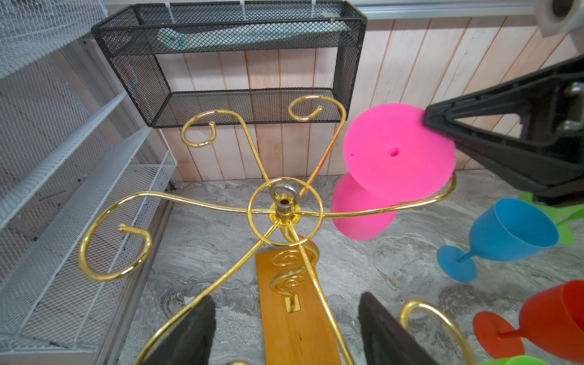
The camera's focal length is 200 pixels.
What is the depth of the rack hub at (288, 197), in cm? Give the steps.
Physical span ≈ 1.7 cm
Edge pixels: (275, 202), (298, 194)
Span in the image = √((298 - 275)² + (202 - 194)²) = 24 px
Distance from the camera = focal length · physical span / span in the image = 200 · 1.7 / 24 = 14.2 cm
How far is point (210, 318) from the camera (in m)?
0.09
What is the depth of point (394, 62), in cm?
42.8
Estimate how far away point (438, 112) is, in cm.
14.9
